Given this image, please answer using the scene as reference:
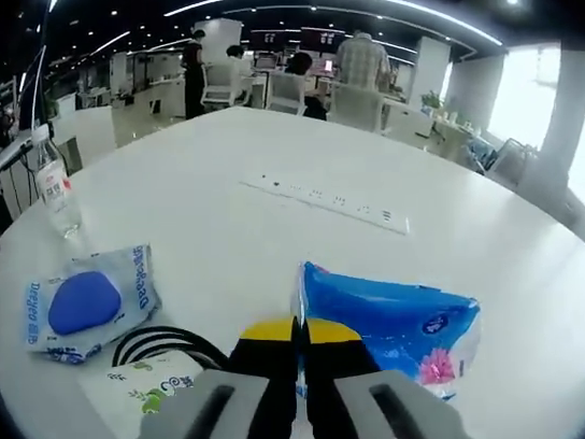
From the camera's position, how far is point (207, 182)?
1.268ft

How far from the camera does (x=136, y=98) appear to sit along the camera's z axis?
371.9cm

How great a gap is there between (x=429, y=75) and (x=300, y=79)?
12.683 ft

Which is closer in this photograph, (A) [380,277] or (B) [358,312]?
(B) [358,312]

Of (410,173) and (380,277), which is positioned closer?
(380,277)

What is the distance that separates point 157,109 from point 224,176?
4.927m

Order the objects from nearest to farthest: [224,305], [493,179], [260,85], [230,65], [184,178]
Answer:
1. [224,305]
2. [184,178]
3. [493,179]
4. [230,65]
5. [260,85]

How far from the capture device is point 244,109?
0.931m

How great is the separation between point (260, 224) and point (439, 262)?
26.6cm

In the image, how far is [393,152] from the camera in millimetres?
665

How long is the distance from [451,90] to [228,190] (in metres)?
5.802

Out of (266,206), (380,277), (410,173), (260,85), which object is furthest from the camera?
(260,85)

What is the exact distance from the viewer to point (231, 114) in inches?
32.38

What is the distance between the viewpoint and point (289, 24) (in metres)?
3.835

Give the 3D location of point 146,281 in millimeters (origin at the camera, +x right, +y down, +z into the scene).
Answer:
(-142, 60, 182)

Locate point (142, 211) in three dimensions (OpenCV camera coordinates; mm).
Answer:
(-237, -13, 303)

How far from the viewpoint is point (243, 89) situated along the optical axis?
2.593m

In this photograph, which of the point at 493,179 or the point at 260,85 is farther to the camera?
the point at 260,85

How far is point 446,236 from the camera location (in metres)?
0.331

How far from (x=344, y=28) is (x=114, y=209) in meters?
5.803

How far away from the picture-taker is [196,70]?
2578 mm

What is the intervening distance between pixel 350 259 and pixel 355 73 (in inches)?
93.52

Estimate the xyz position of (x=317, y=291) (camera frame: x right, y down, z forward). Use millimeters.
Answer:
(13, 37, 112)
